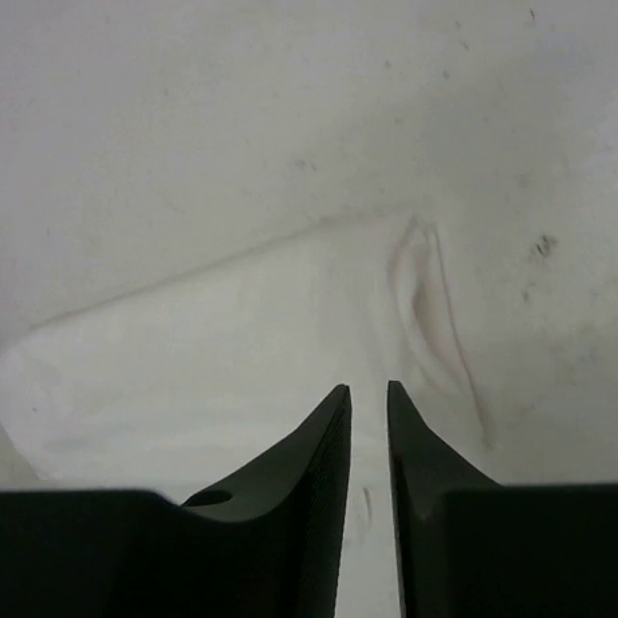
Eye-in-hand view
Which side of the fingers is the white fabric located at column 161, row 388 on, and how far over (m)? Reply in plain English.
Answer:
From here, 0.124m left.
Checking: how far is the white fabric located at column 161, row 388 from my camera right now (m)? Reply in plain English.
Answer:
Its depth is about 0.304m.
